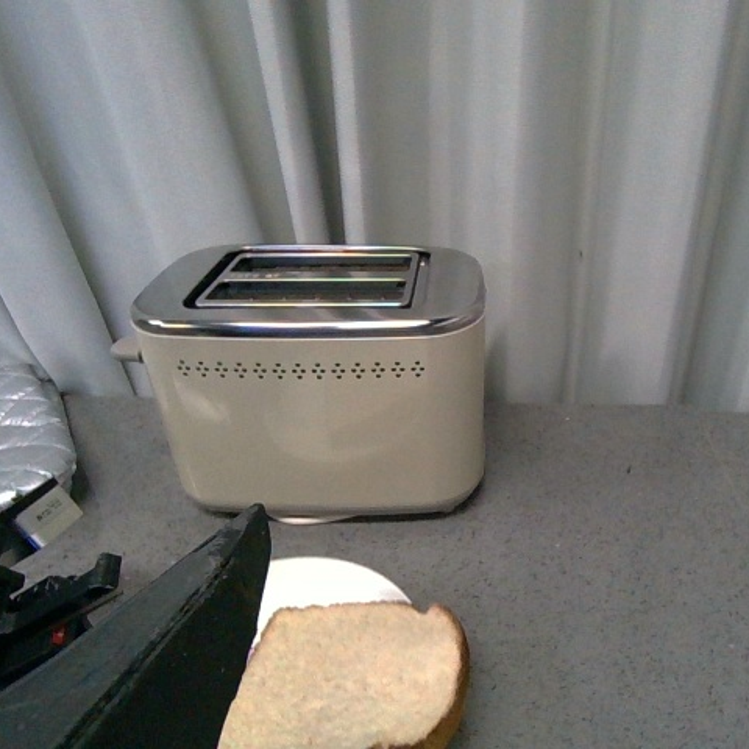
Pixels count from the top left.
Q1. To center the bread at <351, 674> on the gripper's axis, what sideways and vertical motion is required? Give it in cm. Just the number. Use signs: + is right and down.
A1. (-7.2, 25.7)

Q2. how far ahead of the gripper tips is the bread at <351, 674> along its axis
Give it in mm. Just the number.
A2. 149

